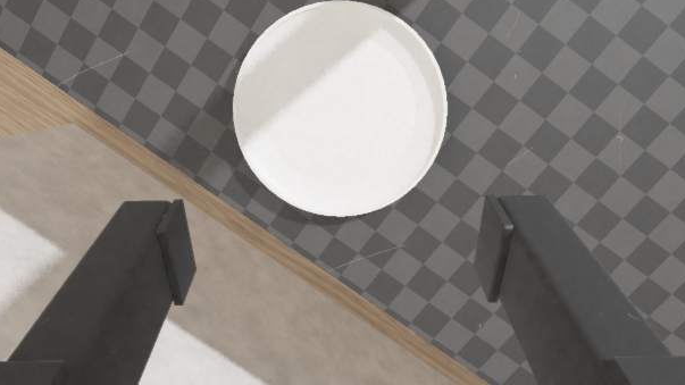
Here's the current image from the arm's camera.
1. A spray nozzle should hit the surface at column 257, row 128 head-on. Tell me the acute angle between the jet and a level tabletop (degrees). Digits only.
71
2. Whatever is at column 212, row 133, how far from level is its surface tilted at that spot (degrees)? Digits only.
0
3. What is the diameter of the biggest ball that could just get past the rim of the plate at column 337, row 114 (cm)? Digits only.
20.1
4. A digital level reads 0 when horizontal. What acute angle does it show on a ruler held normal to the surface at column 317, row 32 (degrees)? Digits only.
75
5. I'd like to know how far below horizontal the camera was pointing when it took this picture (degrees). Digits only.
74
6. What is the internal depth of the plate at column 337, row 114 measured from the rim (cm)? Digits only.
1.4
